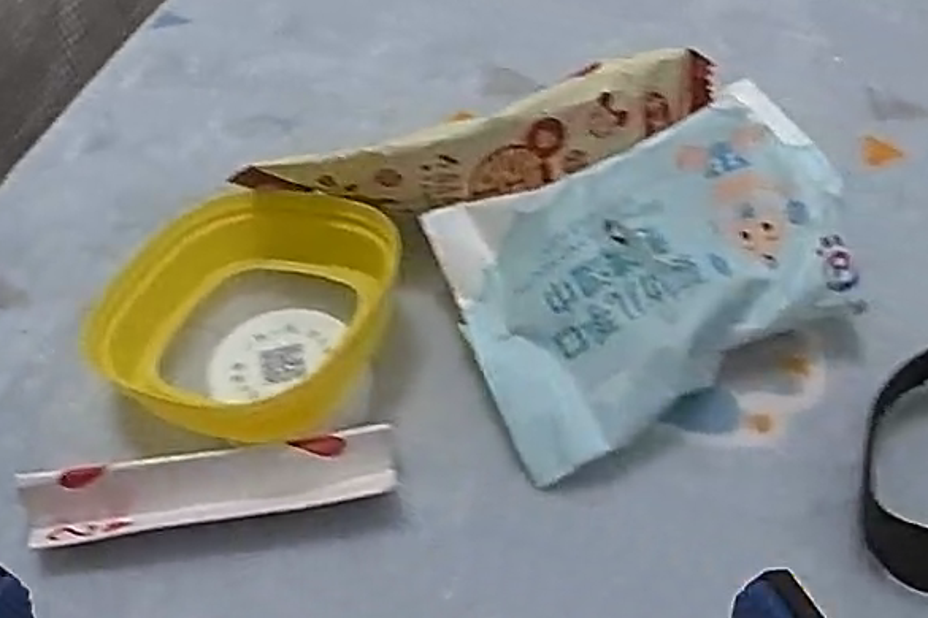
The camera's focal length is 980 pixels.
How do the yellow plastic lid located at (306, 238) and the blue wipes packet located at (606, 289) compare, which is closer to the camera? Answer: That would be the blue wipes packet.
